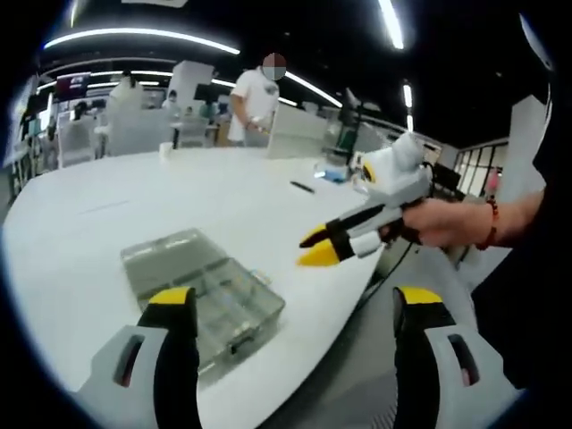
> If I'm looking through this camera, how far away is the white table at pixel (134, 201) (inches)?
~15.4 inches.
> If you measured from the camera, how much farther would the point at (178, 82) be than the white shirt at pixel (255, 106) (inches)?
~84.0 inches.
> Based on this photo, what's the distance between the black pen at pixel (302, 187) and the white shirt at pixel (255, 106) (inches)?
~40.0 inches.
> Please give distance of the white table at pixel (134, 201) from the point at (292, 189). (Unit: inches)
~22.6 inches.
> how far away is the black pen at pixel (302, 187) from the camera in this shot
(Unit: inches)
~31.1 inches.
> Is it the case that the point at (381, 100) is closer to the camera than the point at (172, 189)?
No.
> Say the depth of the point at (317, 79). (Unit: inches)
~164.8 inches.
